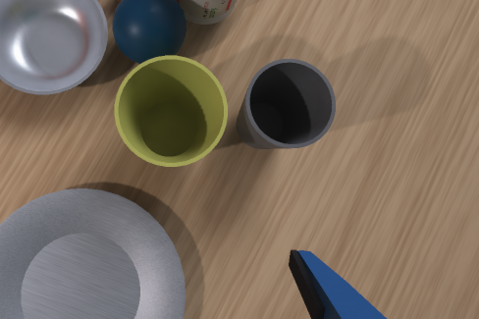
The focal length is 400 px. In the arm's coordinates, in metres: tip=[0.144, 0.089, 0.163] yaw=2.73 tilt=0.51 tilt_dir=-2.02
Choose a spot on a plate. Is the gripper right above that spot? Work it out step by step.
Plate: at (77, 292)
Spot straight below the gripper: (151, 217)
Gap right in the picture ≈ -0.067 m
Gap up in the picture ≈ -0.067 m
Picture right, in the arm's axes = (cos(yaw), sin(yaw)) = (cos(2.73), sin(2.73)) = (-0.916, 0.400)
Picture up, in the arm's axes = (-sin(yaw), cos(yaw)) = (-0.400, -0.916)
Move = gap right * picture right + gap up * picture up = -0.067 * (-0.916, 0.400) + (-0.067) * (-0.400, -0.916) = (0.088, 0.035) m
Goal = tip + move = (0.144, 0.089) + (0.088, 0.035) = (0.232, 0.124) m
Length of the move = sqrt(0.088^2 + 0.035^2) = 0.095 m
Lined up (within 0.02 m)? 0.095 >= 0.02, so no
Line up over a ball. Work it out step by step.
Ball: at (148, 25)
Spot straight below the gripper: (151, 217)
Gap right in the picture ≈ -0.001 m
Gap up in the picture ≈ 0.160 m
Picture right, in the arm's axes = (cos(yaw), sin(yaw)) = (cos(2.73), sin(2.73)) = (-0.916, 0.400)
Picture up, in the arm's axes = (-sin(yaw), cos(yaw)) = (-0.400, -0.916)
Move = gap right * picture right + gap up * picture up = -0.001 * (-0.916, 0.400) + 0.160 * (-0.400, -0.916) = (-0.063, -0.147) m
Goal = tip + move = (0.144, 0.089) + (-0.063, -0.147) = (0.081, -0.058) m
Length of the move = sqrt((-0.063)^2 + (-0.147)^2) = 0.160 m
Lined up before the move (within 0.02 m)? 0.160 >= 0.02, so no
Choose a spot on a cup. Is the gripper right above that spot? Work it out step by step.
Cup: at (171, 111)
Spot straight below the gripper: (151, 217)
Gap right in the picture ≈ 0.019 m
Gap up in the picture ≈ 0.100 m
Picture right, in the arm's axes = (cos(yaw), sin(yaw)) = (cos(2.73), sin(2.73)) = (-0.916, 0.400)
Picture up, in the arm's axes = (-sin(yaw), cos(yaw)) = (-0.400, -0.916)
Move = gap right * picture right + gap up * picture up = 0.019 * (-0.916, 0.400) + 0.100 * (-0.400, -0.916) = (-0.057, -0.084) m
Goal = tip + move = (0.144, 0.089) + (-0.057, -0.084) = (0.087, 0.005) m
Length of the move = sqrt((-0.057)^2 + (-0.084)^2) = 0.102 m
Lined up (within 0.02 m)? 0.102 >= 0.02, so no
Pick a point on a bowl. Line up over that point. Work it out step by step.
Bowl: at (43, 34)
Spot straight below the gripper: (151, 217)
Gap right in the picture ≈ -0.105 m
Gap up in the picture ≈ 0.175 m
Picture right, in the arm's axes = (cos(yaw), sin(yaw)) = (cos(2.73), sin(2.73)) = (-0.916, 0.400)
Picture up, in the arm's axes = (-sin(yaw), cos(yaw)) = (-0.400, -0.916)
Move = gap right * picture right + gap up * picture up = -0.105 * (-0.916, 0.400) + 0.175 * (-0.400, -0.916) = (0.026, -0.202) m
Goal = tip + move = (0.144, 0.089) + (0.026, -0.202) = (0.170, -0.113) m
Length of the move = sqrt(0.026^2 + (-0.202)^2) = 0.204 m
Lined up before the move (within 0.02 m)? 0.204 >= 0.02, so no
